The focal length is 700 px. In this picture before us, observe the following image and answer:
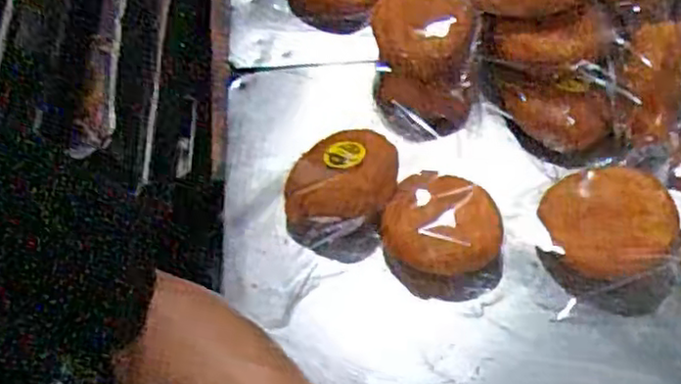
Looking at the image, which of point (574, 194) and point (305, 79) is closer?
point (574, 194)

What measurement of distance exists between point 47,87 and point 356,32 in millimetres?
312

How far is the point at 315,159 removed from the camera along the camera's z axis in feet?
1.937

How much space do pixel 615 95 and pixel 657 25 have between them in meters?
0.064

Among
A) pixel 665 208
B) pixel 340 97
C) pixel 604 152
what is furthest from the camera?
pixel 340 97

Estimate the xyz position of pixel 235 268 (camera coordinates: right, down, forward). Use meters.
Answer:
(-0.091, 0.067, 0.602)

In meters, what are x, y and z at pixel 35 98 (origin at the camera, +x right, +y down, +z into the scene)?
(-0.239, -0.073, 0.544)

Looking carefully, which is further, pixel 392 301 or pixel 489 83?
pixel 489 83

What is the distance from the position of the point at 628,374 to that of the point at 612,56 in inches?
10.21

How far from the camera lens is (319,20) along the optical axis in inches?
29.27

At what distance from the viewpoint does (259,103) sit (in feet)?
2.251

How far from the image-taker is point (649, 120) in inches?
23.25

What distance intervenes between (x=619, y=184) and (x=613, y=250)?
5.3cm

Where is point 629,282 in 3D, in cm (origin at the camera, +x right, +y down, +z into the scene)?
(22.8, 7.1, 54.9)

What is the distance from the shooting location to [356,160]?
0.582 meters

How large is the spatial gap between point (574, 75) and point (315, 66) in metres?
0.252

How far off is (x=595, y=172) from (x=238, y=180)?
313 millimetres

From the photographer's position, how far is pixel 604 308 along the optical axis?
550 mm

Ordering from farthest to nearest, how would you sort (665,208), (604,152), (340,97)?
(340,97)
(604,152)
(665,208)

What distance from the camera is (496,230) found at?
0.562m

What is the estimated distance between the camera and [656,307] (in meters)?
0.543

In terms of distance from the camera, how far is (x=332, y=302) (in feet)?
1.895

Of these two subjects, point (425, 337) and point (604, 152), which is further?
point (604, 152)
